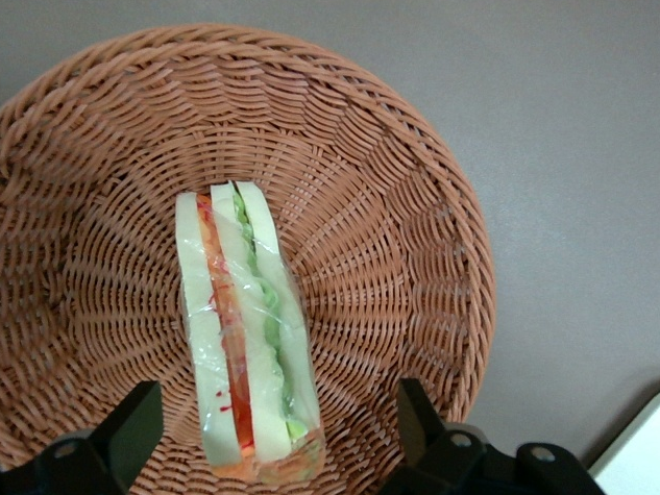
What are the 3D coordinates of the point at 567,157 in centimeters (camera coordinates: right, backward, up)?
(15.5, -26.2, 5.8)

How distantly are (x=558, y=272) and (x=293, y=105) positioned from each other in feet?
0.68

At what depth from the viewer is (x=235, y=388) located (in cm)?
17.2

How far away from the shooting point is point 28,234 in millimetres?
226

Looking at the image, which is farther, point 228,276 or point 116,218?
point 116,218

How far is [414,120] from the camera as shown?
0.20 m

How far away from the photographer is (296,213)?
24.9 centimetres

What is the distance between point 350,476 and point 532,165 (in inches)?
9.11

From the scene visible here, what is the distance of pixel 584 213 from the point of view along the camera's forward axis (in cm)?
26.8

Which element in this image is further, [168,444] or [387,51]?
[168,444]

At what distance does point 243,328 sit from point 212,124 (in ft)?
0.42

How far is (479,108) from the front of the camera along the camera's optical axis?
0.25 meters

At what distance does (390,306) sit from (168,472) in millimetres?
177

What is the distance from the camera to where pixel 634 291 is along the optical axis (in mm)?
280

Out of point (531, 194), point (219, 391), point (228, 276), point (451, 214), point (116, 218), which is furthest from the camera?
point (531, 194)

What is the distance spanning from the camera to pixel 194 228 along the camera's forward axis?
0.21m

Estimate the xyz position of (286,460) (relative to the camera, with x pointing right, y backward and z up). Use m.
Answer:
(-0.020, -0.184, -0.098)
